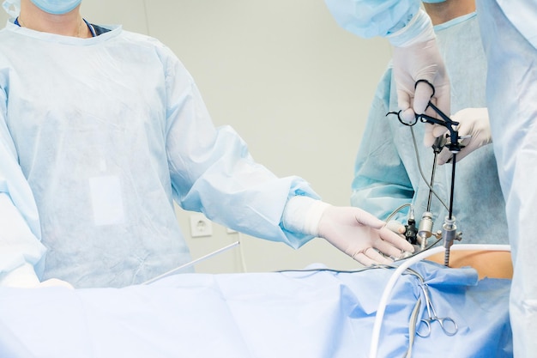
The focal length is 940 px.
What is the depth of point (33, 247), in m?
1.38
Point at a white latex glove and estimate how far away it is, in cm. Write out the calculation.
Location: (418, 69)
Edge pixels: (414, 15), (423, 112)
Size in the image = √((423 − 414)² + (112 − 15)²) = 97 px
Actual size ≈ 16.0 cm
Depth = focal length × actual size / size in the image = 940 × 16.0 / 97 = 155.1 cm
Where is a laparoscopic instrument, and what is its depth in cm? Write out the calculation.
Location: (428, 215)
Edge pixels: (433, 87), (445, 265)
Size in the image = √((445 − 433)² + (265 − 87)²) = 178 px
Actual size ≈ 29.6 cm
Depth = focal length × actual size / size in the image = 940 × 29.6 / 178 = 156.3 cm
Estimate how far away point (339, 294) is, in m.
1.27
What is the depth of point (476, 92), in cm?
173.5
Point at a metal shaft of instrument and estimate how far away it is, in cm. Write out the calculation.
Location: (450, 208)
Edge pixels: (446, 266), (455, 153)
Size in the image = √((455 − 446)² + (266 − 153)²) = 113 px
Actual size ≈ 17.5 cm
Depth = focal length × actual size / size in the image = 940 × 17.5 / 113 = 145.6 cm
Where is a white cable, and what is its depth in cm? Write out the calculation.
Location: (242, 253)
Edge pixels: (238, 231), (244, 273)
Size in the image = √((244 − 238)² + (273 − 231)²) = 42 px
Actual size ≈ 12.6 cm
Depth = focal length × actual size / size in the image = 940 × 12.6 / 42 = 282.0 cm
